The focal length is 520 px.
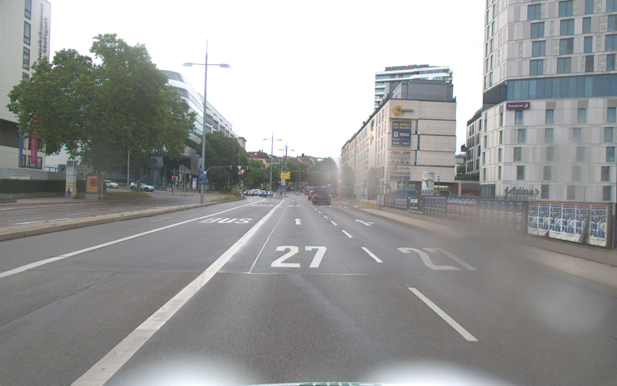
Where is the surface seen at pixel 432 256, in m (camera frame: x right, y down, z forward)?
(2.92, 1.55, 12.73)

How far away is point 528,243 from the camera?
48.0 ft

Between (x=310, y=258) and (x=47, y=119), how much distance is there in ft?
160

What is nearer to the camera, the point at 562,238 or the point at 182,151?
the point at 562,238

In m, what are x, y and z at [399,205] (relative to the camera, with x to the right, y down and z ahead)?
(5.48, 0.96, 32.99)

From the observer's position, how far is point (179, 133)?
76.5m

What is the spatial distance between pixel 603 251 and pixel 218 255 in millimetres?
8471

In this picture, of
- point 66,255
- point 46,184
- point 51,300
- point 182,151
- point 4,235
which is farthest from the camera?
point 182,151

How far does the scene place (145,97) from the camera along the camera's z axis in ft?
190

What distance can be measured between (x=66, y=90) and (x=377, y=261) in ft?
169

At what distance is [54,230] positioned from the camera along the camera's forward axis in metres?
17.2

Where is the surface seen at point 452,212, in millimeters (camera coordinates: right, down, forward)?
(5819, 897, 21786)

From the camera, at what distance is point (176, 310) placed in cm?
654

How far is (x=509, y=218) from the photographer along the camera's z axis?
16.0 meters

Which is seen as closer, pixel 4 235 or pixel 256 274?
pixel 256 274

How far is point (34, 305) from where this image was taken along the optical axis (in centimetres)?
675

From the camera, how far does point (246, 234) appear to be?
58.7 feet

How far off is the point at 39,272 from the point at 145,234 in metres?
7.89

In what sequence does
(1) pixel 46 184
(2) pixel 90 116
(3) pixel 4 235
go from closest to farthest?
(3) pixel 4 235
(2) pixel 90 116
(1) pixel 46 184

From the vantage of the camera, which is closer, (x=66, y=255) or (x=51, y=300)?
(x=51, y=300)

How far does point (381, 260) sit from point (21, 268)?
724 centimetres

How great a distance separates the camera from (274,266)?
10.5 metres

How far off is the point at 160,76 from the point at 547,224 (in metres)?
48.2
